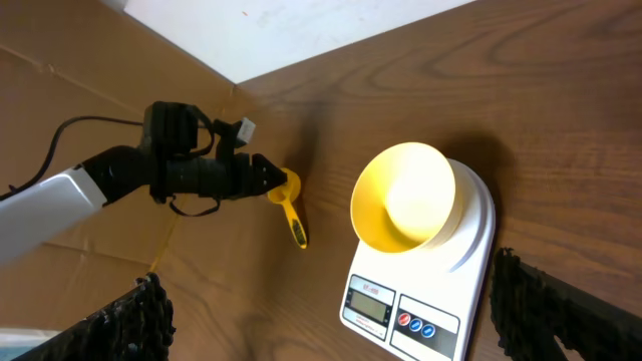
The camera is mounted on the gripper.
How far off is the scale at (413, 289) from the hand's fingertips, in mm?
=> I'd put it at 281 mm.
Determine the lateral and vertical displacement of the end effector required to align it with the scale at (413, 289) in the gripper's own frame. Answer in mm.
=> Move the gripper 100 mm to the right and 178 mm down.
